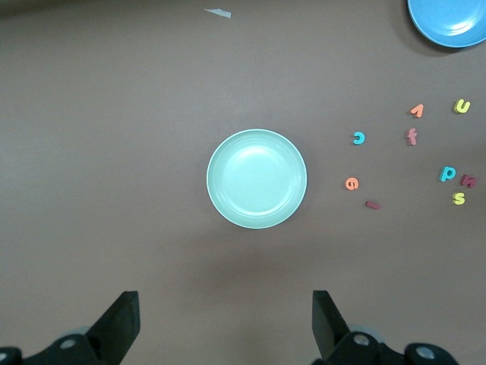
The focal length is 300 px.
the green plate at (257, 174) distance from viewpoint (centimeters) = 59.9
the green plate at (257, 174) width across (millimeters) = 196
